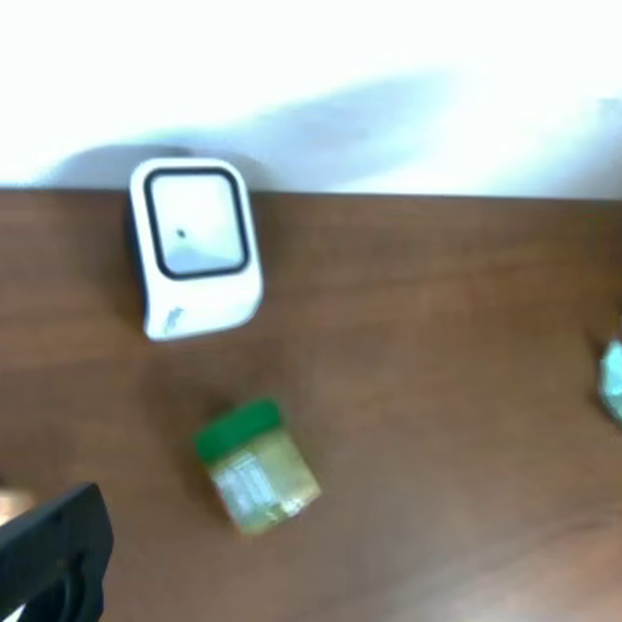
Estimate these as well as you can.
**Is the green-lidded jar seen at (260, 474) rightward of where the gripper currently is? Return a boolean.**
False

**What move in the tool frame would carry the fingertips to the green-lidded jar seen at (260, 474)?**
Left by 8.9 cm, down by 19.8 cm and forward by 22.6 cm

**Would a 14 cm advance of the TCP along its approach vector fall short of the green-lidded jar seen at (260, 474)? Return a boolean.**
True

